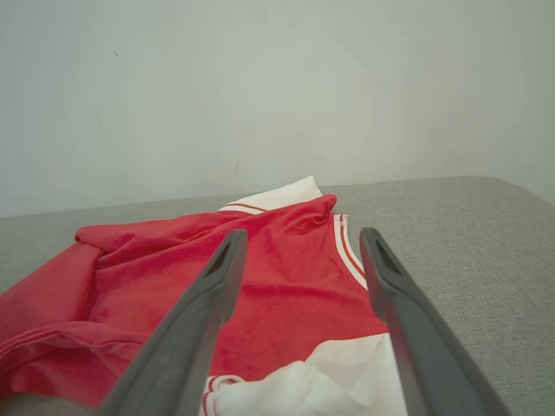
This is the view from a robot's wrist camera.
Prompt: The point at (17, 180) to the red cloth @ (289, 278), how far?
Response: 78.7 cm

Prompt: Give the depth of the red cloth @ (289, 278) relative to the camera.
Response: 25.5 cm

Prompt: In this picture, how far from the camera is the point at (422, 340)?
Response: 6.1 cm

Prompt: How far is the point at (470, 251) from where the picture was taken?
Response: 26.1 cm

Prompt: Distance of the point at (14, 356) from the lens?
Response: 18.9 cm

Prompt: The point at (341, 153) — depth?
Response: 61.7 cm

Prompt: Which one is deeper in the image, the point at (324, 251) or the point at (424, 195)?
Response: the point at (424, 195)

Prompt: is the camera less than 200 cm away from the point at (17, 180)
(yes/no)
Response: yes

